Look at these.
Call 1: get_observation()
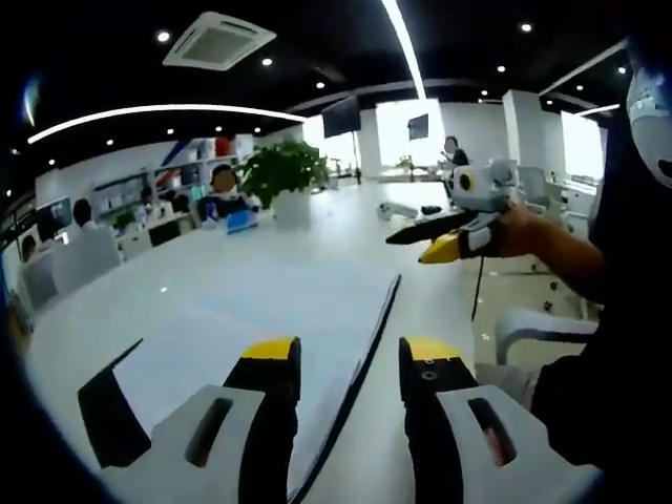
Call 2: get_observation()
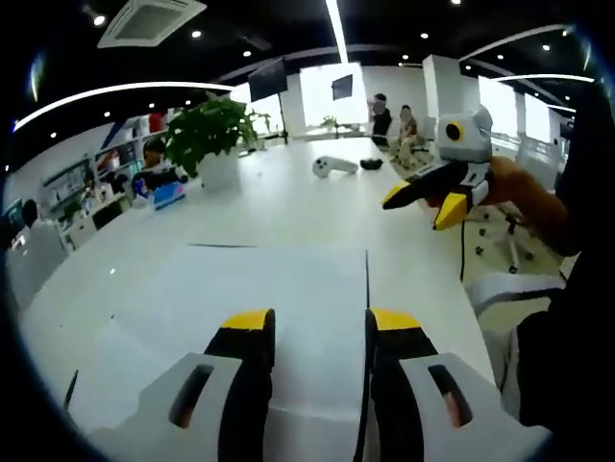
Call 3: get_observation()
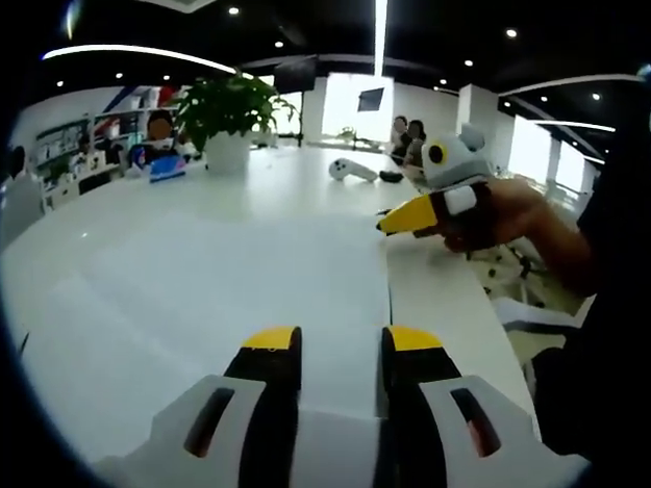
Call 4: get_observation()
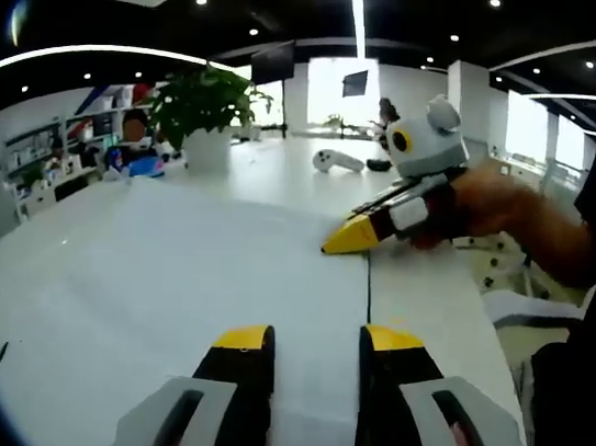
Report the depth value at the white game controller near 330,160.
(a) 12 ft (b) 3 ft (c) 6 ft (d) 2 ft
(d) 2 ft

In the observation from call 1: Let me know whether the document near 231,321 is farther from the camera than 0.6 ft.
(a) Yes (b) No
(a) Yes

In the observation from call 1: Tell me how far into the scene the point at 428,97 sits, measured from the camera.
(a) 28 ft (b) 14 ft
(b) 14 ft

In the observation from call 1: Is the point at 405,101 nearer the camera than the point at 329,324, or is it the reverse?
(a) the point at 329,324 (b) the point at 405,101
(a) the point at 329,324

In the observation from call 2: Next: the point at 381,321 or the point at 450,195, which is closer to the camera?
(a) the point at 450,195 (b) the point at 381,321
(b) the point at 381,321

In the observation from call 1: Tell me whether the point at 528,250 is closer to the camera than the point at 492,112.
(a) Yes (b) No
(a) Yes

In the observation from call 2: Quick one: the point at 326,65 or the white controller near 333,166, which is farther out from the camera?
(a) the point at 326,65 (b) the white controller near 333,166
(a) the point at 326,65

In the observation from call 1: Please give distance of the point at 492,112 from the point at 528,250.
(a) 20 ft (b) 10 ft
(a) 20 ft

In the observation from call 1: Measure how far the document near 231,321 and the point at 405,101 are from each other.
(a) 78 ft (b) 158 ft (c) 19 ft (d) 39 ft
(c) 19 ft

